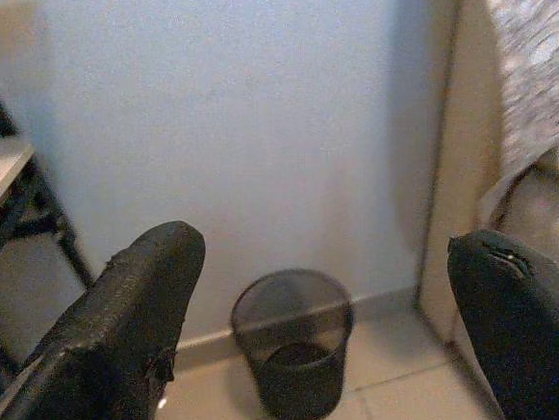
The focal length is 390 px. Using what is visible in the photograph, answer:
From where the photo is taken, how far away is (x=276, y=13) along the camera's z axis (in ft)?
2.119

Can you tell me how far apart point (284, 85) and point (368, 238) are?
41.3cm

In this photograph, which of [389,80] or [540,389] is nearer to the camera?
[540,389]

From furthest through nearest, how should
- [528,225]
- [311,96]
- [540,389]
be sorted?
1. [311,96]
2. [528,225]
3. [540,389]

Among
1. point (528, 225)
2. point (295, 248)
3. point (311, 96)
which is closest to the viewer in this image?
point (528, 225)

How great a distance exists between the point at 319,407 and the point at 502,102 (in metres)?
0.699

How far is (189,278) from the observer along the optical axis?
0.092 m

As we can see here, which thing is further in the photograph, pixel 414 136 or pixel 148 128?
pixel 414 136

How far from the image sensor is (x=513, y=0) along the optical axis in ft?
1.671

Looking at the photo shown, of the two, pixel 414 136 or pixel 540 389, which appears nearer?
pixel 540 389

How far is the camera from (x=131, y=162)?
71.0 centimetres

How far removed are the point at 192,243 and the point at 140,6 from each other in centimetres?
62.2

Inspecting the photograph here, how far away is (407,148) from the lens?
828 millimetres

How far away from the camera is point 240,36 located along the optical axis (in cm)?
65.0

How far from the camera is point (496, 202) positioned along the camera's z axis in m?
0.622

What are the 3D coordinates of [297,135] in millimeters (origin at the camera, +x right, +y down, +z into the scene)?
(36, -143, 758)

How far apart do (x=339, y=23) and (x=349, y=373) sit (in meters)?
0.769

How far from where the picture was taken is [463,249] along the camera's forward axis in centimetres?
9.1

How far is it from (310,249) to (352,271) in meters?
0.141

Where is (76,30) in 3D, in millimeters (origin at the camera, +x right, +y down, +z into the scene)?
(-301, -266, 595)

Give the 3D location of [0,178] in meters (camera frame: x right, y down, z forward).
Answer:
(-0.355, -0.040, 0.513)

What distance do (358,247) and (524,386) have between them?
87.2 centimetres

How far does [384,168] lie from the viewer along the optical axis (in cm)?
83.7
